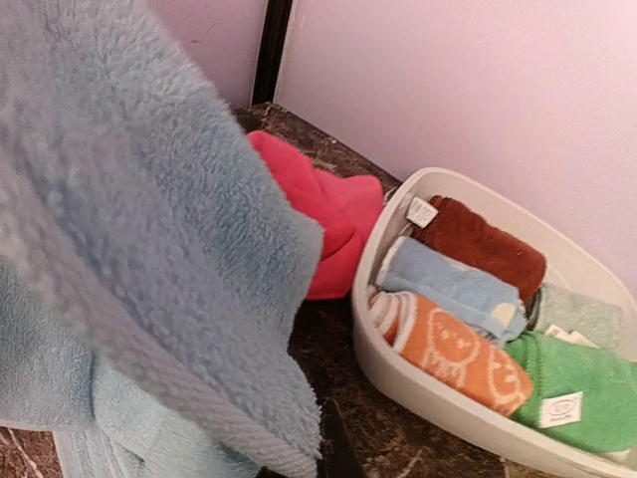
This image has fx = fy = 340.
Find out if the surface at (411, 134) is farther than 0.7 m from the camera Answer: no
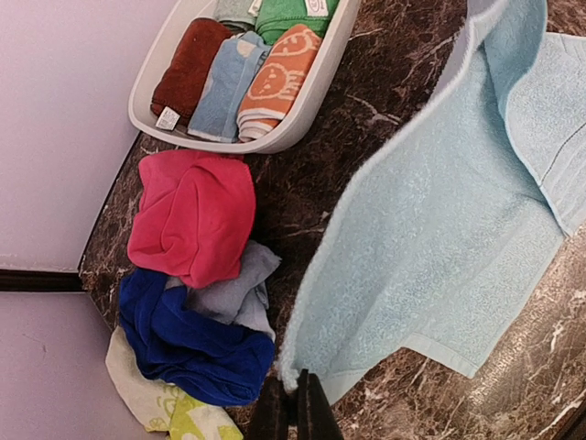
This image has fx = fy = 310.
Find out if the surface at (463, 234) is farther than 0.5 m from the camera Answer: no
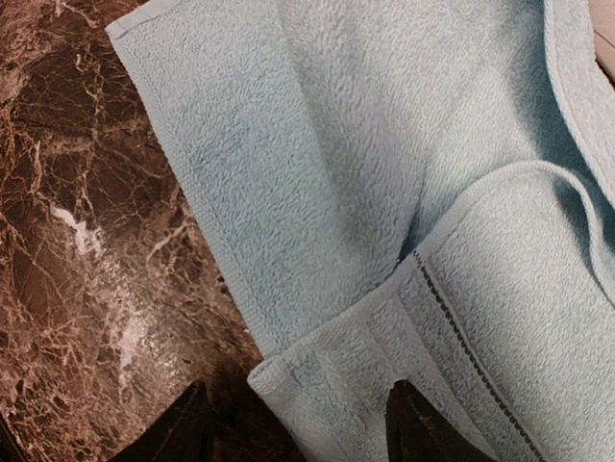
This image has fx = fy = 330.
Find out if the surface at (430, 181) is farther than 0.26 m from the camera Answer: no
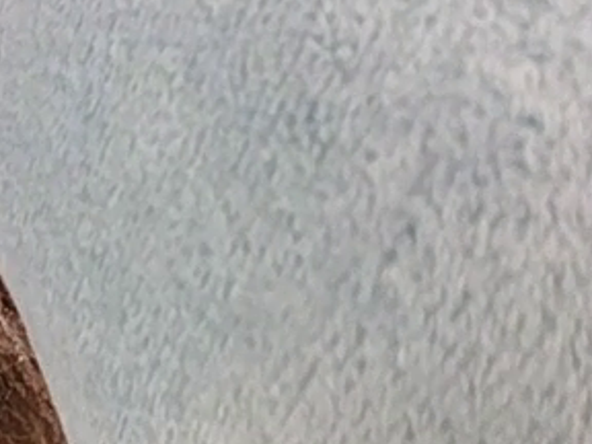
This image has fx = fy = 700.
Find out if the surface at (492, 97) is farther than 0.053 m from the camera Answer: yes
